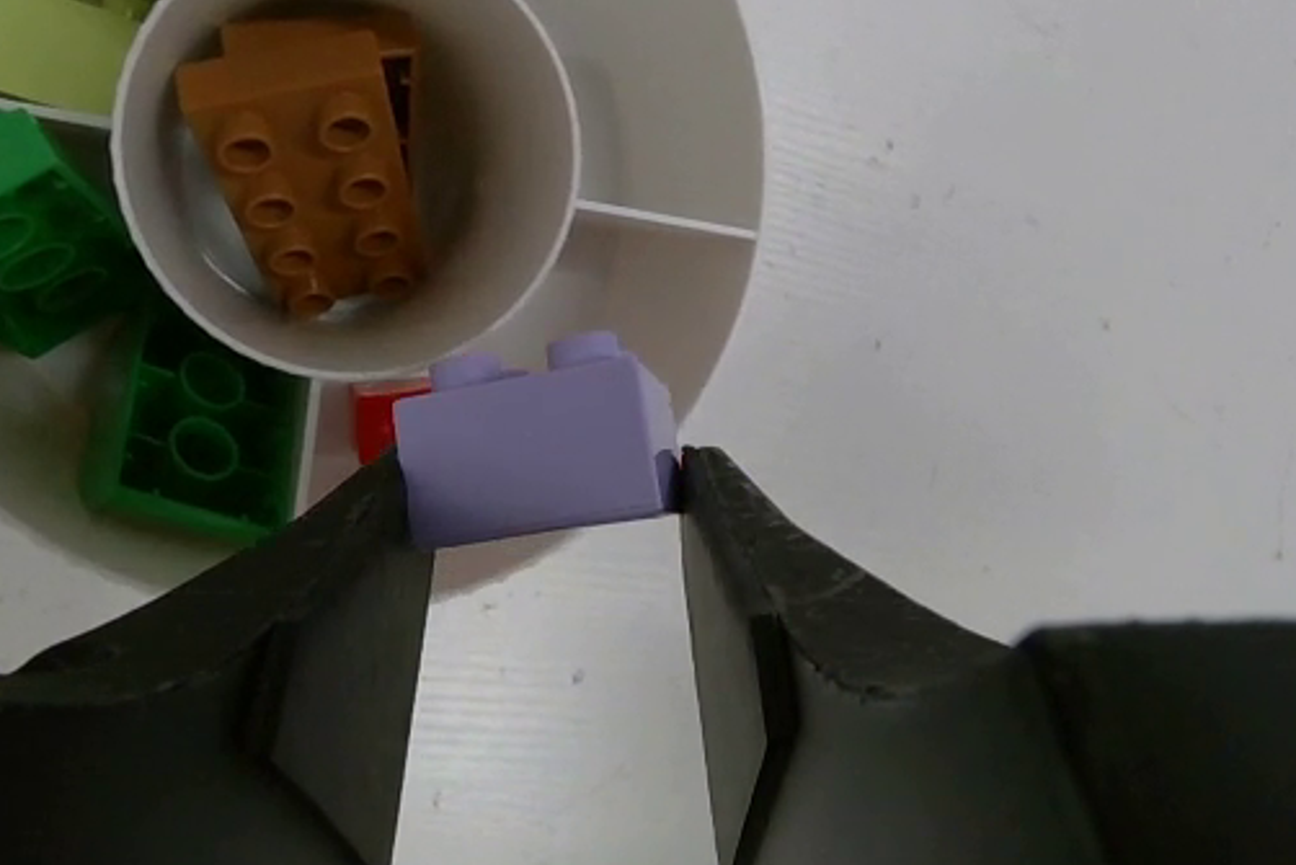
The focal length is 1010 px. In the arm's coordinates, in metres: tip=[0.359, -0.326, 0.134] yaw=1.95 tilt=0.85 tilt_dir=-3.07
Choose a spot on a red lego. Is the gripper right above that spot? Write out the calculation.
Red lego: at (365, 419)
Where the gripper would land: (553, 465)
Offset right in the picture ≈ -0.017 m
Offset up in the picture ≈ -0.005 m (measured parallel to the ground, though from here the point appears above the landing spot)
Picture right, in the arm's axes = (cos(yaw), sin(yaw)) = (cos(1.95), sin(1.95)) = (-0.370, 0.929)
Picture up, in the arm's axes = (-sin(yaw), cos(yaw)) = (-0.929, -0.370)
Move = offset right × picture right + offset up × picture up = -0.017 × (-0.370, 0.929) + (-0.005) × (-0.929, -0.370) = (0.011, -0.014) m
Target = tip + move = (0.359, -0.326) + (0.011, -0.014) = (0.370, -0.340) m
Distance to move = √(0.011² + (-0.014)²) = 0.018 m
Lined up (within 0.02 m)? 0.018 < 0.02, so yes
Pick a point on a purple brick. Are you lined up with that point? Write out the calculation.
Purple brick: at (509, 455)
Where the gripper would land: (553, 465)
Offset right in the picture ≈ -0.012 m
Offset up in the picture ≈ 0.006 m
Picture right, in the arm's axes = (cos(yaw), sin(yaw)) = (cos(1.95), sin(1.95)) = (-0.370, 0.929)
Picture up, in the arm's axes = (-sin(yaw), cos(yaw)) = (-0.929, -0.370)
Move = offset right × picture right + offset up × picture up = -0.012 × (-0.370, 0.929) + 0.006 × (-0.929, -0.370) = (-0.001, -0.013) m
Target = tip + move = (0.359, -0.326) + (-0.001, -0.013) = (0.358, -0.339) m
Distance to move = √((-0.001)² + (-0.013)²) = 0.013 m
Lined up (within 0.02 m)? 0.013 < 0.02, so yes
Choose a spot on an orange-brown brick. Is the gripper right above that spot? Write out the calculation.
Orange-brown brick: at (290, 120)
Where the gripper would land: (553, 465)
Offset right in the picture ≈ -0.035 m
Offset up in the picture ≈ 0.053 m
Picture right, in the arm's axes = (cos(yaw), sin(yaw)) = (cos(1.95), sin(1.95)) = (-0.370, 0.929)
Picture up, in the arm's axes = (-sin(yaw), cos(yaw)) = (-0.929, -0.370)
Move = offset right × picture right + offset up × picture up = -0.035 × (-0.370, 0.929) + 0.053 × (-0.929, -0.370) = (-0.036, -0.052) m
Target = tip + move = (0.359, -0.326) + (-0.036, -0.052) = (0.323, -0.378) m
Distance to move = √((-0.036)² + (-0.052)²) = 0.063 m
Lined up (within 0.02 m)? 0.063 ≥ 0.02, so no
